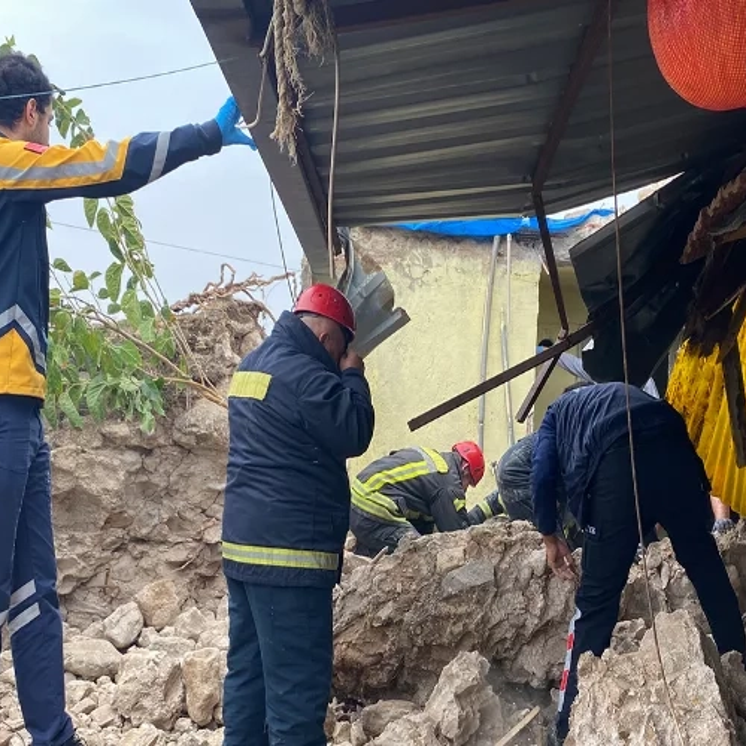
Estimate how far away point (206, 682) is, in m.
3.953
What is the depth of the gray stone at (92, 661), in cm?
435.5
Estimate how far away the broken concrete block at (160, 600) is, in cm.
507.8
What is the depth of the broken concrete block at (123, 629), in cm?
478.5
